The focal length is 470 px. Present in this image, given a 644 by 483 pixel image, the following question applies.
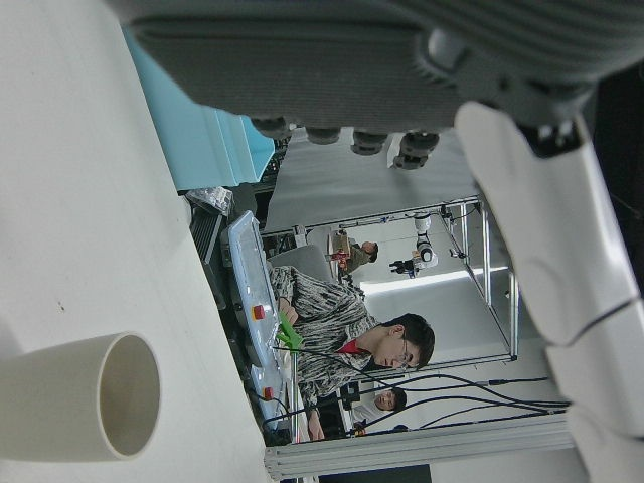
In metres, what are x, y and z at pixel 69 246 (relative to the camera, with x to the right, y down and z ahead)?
(-0.229, 0.006, 0.420)

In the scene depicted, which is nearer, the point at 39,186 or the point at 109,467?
the point at 39,186

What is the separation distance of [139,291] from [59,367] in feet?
0.866

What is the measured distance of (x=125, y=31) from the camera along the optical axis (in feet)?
1.912

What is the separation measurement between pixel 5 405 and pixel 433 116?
0.983ft

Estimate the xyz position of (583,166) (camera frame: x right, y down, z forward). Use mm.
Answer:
(42, -12, 75)

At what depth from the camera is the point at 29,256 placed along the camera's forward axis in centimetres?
36.9

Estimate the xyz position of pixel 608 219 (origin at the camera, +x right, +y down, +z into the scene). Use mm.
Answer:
(50, -3, 81)

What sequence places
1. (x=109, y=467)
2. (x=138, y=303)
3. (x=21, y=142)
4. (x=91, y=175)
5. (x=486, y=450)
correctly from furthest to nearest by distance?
1. (x=486, y=450)
2. (x=138, y=303)
3. (x=91, y=175)
4. (x=109, y=467)
5. (x=21, y=142)

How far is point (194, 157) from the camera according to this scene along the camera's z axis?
66.0cm

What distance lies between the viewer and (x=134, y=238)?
0.537 metres

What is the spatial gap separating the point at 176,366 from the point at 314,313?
126.4 centimetres

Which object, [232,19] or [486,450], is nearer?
[232,19]

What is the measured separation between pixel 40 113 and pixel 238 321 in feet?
1.901

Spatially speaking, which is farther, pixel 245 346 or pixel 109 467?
pixel 245 346

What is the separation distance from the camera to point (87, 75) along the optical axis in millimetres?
490

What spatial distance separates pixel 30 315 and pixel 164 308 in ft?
0.750

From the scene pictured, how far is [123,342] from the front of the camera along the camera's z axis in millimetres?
308

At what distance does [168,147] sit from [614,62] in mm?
653

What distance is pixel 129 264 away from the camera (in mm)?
518

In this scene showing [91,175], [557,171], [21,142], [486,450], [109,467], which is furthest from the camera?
[486,450]

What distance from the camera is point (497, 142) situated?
79 millimetres

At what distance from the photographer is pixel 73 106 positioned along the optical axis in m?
0.459
